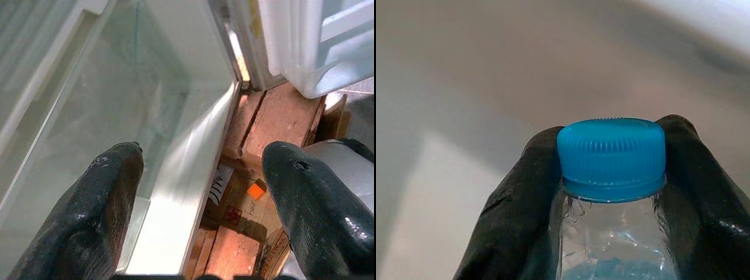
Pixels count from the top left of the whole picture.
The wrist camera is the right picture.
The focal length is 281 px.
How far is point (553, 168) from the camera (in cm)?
7.0
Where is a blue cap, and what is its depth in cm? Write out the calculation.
Pixel: (611, 160)
Edge pixels: (560, 163), (666, 157)
Size in the image = sqrt((666 - 560)**2 + (163 - 157)**2) = 106 px
Actual size ~ 2.9 cm
Distance from the camera = focal length * actual size / size in the image = 281 * 2.9 / 106 = 7.7 cm
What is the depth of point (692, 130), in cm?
8.2
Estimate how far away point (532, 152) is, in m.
0.073
